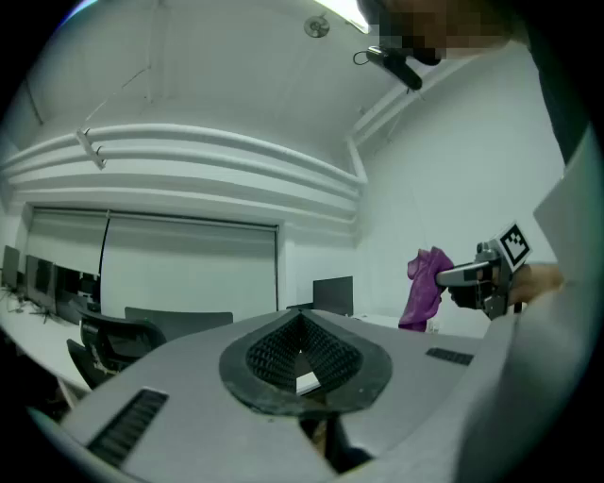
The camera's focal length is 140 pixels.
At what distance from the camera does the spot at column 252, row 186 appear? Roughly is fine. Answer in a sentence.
The spot at column 252, row 186 appears at a camera distance of 1.2 metres.
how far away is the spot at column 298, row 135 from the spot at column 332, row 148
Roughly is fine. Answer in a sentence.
The segment joining the spot at column 332, row 148 and the spot at column 298, row 135 has a length of 0.6 metres.
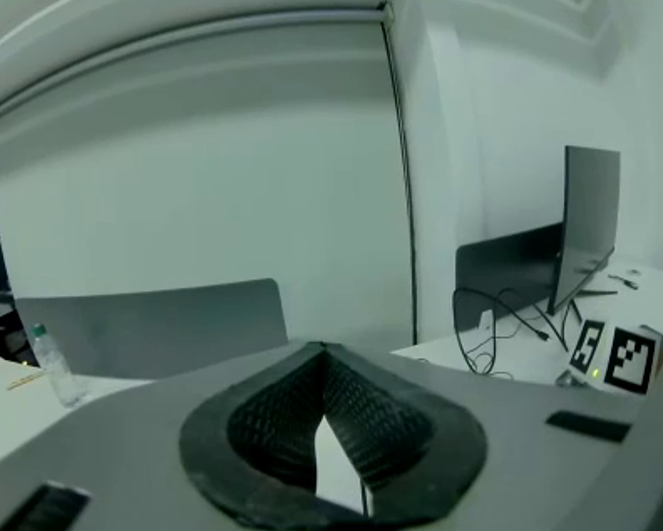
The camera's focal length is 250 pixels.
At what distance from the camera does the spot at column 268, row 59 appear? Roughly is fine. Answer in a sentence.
The spot at column 268, row 59 appears at a camera distance of 0.6 metres.
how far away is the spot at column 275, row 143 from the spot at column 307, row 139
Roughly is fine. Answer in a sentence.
The segment joining the spot at column 307, row 139 and the spot at column 275, row 143 has a length of 0.1 metres.
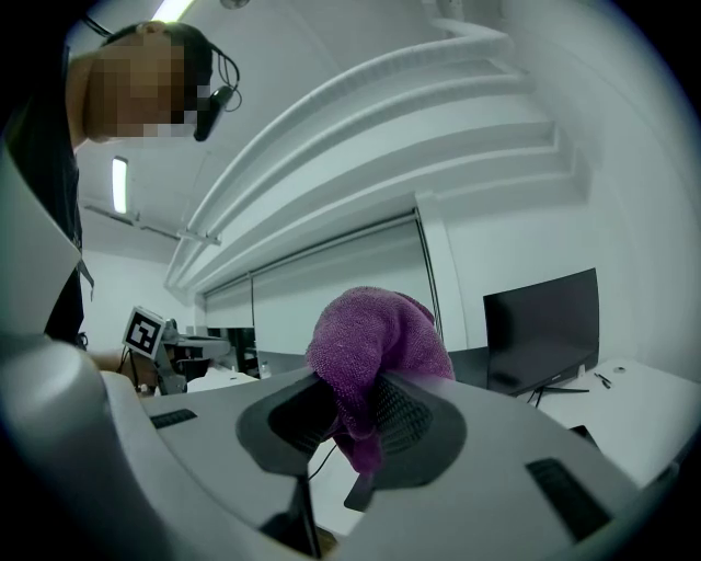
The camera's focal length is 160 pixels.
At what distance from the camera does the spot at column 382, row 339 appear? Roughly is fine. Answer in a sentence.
The spot at column 382, row 339 appears at a camera distance of 0.1 metres.
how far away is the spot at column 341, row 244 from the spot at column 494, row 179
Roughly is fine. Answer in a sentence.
The segment joining the spot at column 494, row 179 and the spot at column 341, row 244 has a length of 1.0 metres.
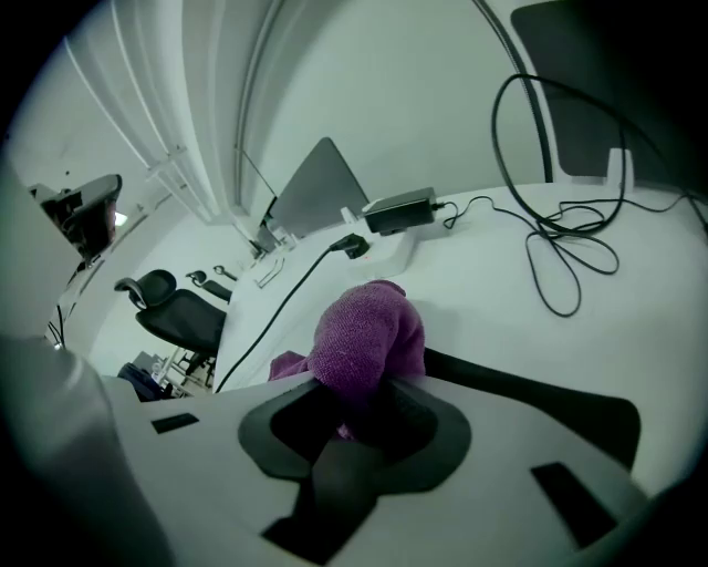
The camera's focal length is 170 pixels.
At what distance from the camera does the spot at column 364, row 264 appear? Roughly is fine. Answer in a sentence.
The spot at column 364, row 264 appears at a camera distance of 0.2 metres.
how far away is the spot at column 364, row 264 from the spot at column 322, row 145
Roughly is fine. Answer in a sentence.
The segment joining the spot at column 322, row 145 and the spot at column 364, row 264 has a length of 0.4 metres.
